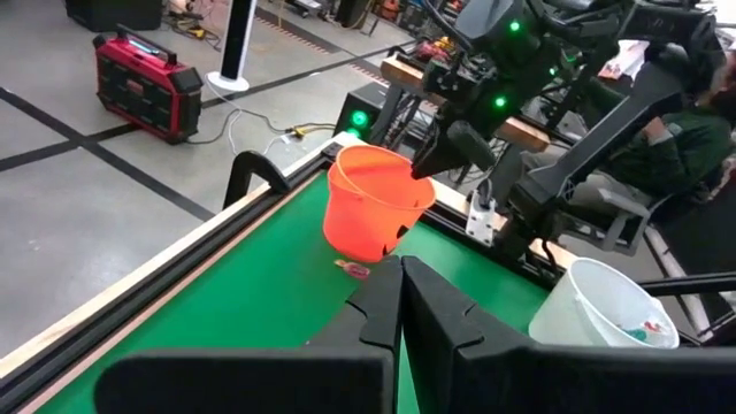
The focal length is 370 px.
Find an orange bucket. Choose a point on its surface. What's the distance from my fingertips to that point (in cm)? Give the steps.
Where the fingertips would meet: pixel (404, 275), depth ≈ 11.0 cm
Orange bucket: pixel (366, 196), depth ≈ 44.4 cm
Ahead = object depth − fingertip depth = 44.4 − 11.0 = 33.4 cm
Right of the fingertips ≈ -1.5 cm
Down from the fingertips ≈ -3.6 cm
Distance = √(ahead² + right² + down²) = √(33.4² + (-1.5)² + (-3.6)²) = 33.6 cm
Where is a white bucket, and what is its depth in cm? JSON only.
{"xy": [579, 321], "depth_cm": 44.3}
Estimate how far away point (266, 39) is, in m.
3.907
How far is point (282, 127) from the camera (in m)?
2.577
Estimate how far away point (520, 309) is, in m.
0.570
